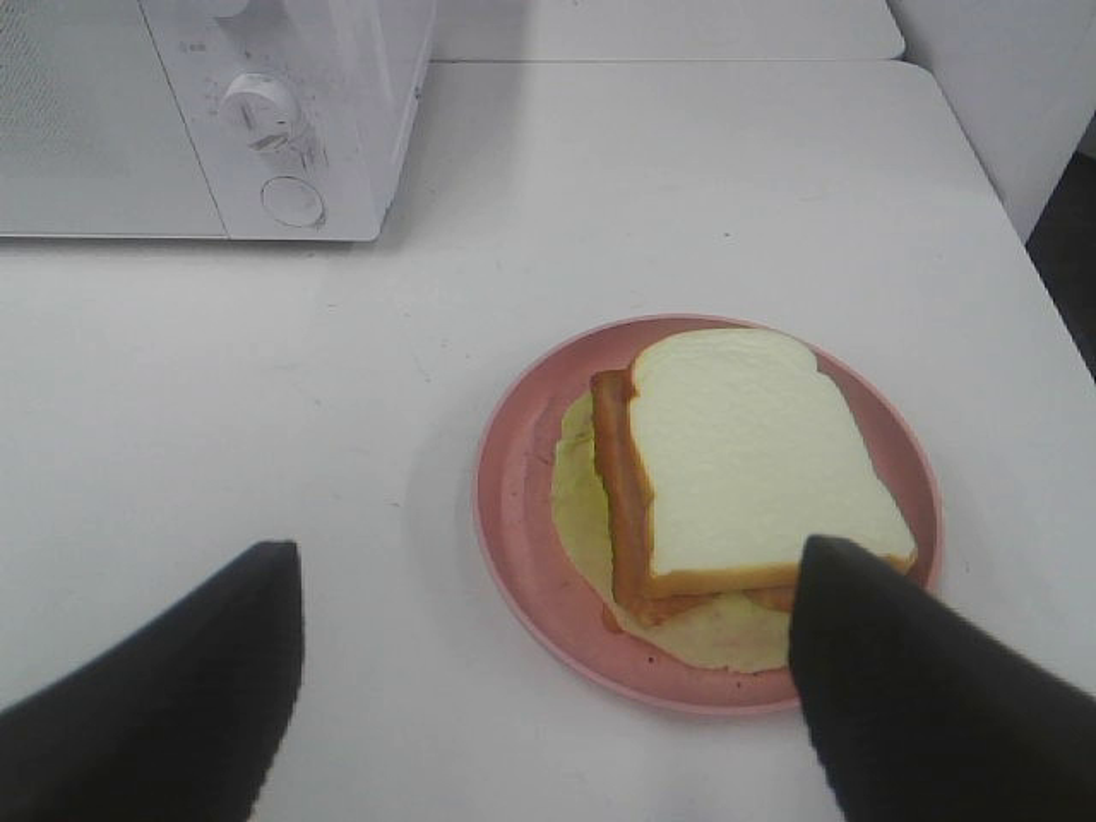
Operator: Any idea how wide the round button located at [291, 201] is? Use a full sentence.
Robot: The round button located at [291, 201] is roughly 3.5 cm across.
Operator: which is nearer, the pink plate located at [545, 591] or the round button located at [291, 201]
Use a full sentence.
Robot: Looking at the pink plate located at [545, 591] and the round button located at [291, 201], the camera sits closer to the pink plate.
